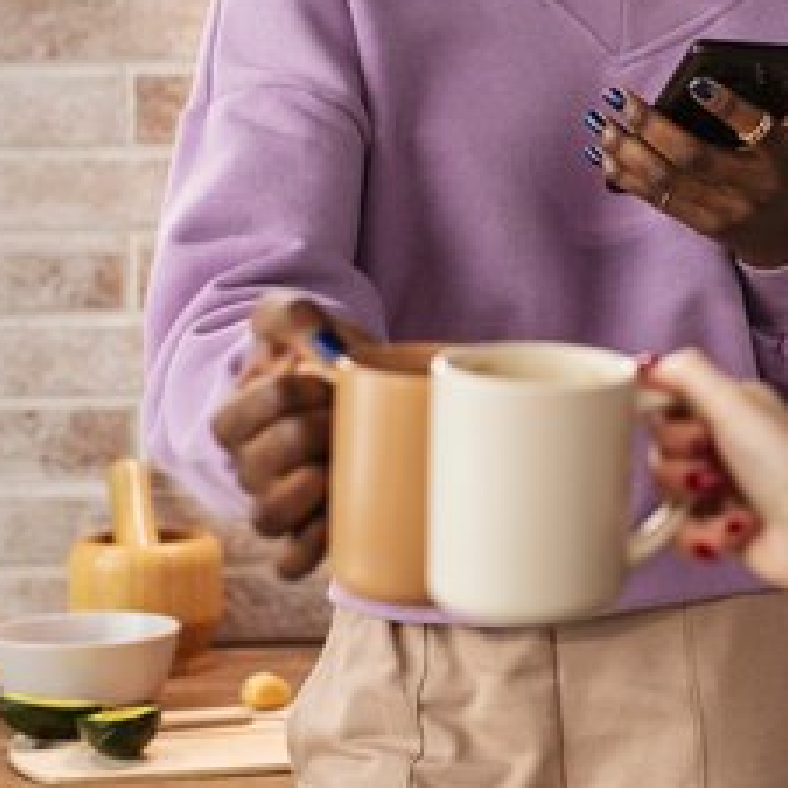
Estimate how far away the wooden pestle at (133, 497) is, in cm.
261.1
